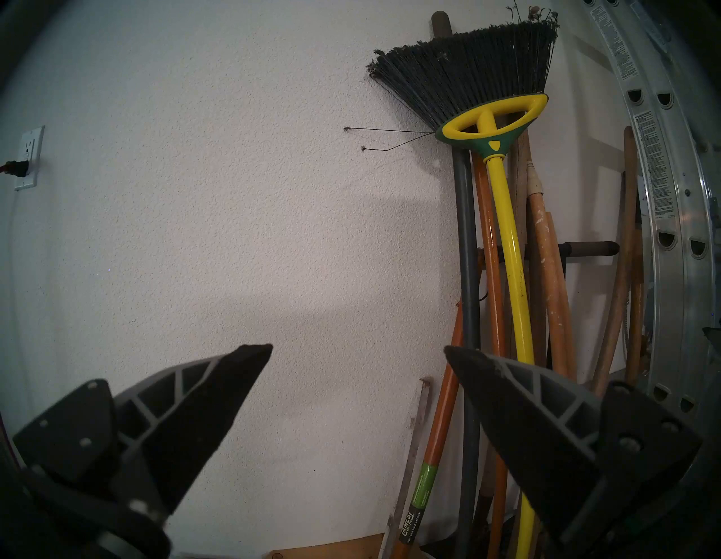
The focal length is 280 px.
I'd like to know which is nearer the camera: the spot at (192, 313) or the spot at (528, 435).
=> the spot at (528, 435)
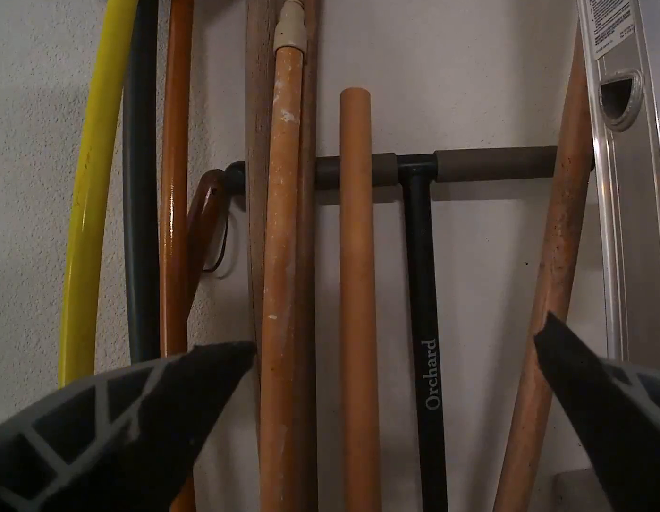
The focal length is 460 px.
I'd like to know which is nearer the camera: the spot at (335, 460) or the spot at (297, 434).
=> the spot at (297, 434)
